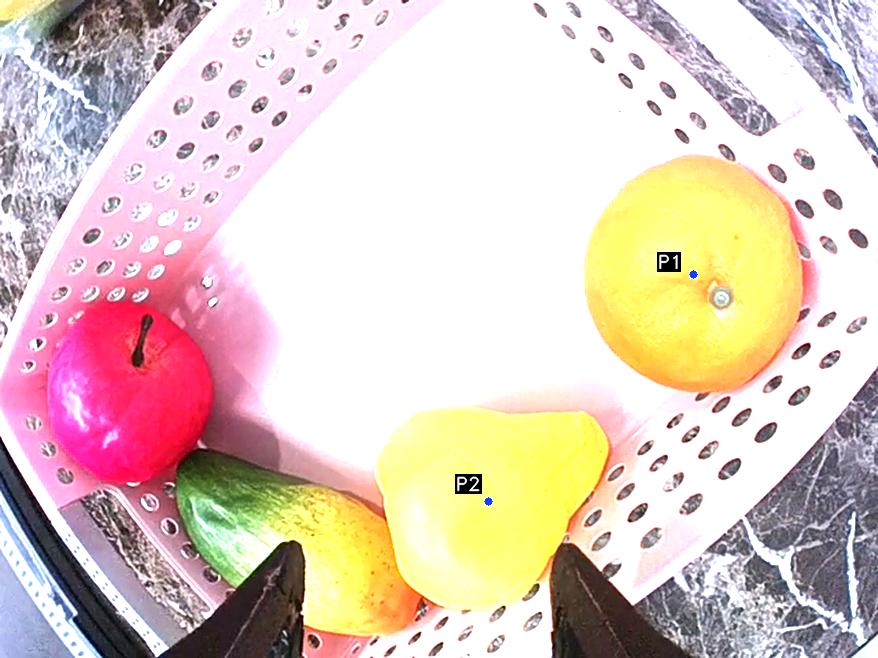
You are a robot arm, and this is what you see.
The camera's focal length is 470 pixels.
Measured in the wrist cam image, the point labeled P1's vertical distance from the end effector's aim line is 0.05 meters up.
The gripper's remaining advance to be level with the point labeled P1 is 0.04 meters.
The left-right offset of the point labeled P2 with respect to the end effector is 0.02 meters right.
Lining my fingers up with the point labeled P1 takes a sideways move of 0.07 meters right.
